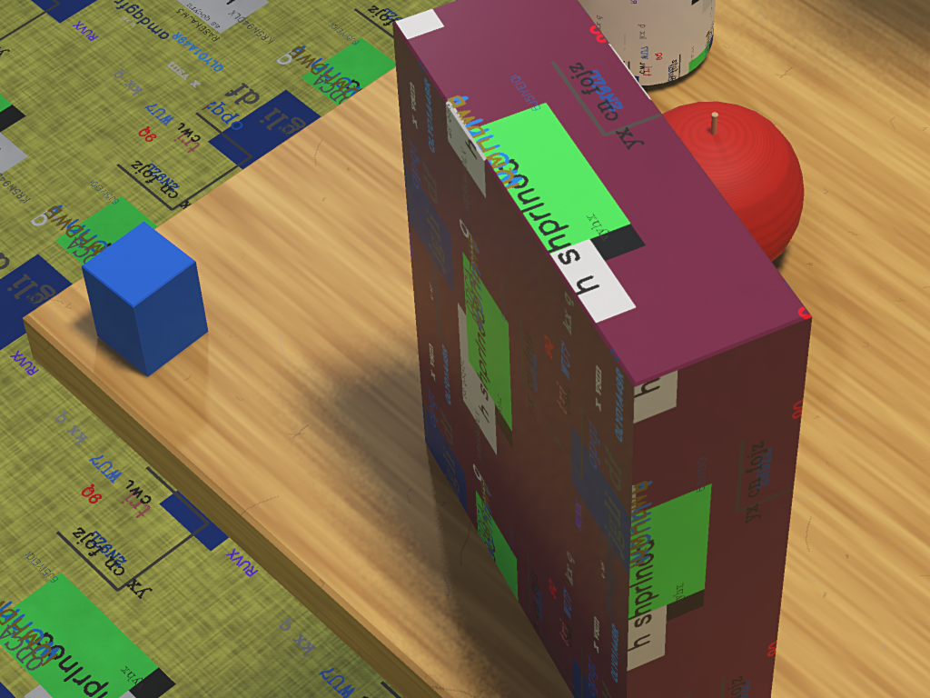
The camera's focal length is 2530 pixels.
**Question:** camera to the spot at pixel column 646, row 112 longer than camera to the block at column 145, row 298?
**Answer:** no

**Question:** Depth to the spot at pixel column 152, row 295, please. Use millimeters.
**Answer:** 977 mm from the camera.

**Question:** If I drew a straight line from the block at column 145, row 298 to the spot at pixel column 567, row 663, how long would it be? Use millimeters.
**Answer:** Best guess: 221 mm.

